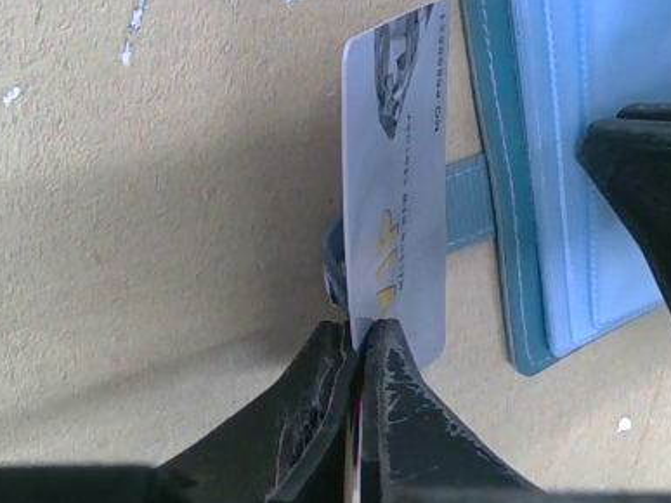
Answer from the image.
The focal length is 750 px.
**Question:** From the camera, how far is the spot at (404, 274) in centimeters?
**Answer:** About 15.0 centimeters.

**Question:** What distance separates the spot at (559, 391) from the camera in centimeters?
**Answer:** About 20.6 centimeters.

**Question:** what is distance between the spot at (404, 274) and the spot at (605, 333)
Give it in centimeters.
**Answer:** About 8.5 centimeters.

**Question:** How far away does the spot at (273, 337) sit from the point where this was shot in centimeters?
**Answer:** About 16.5 centimeters.

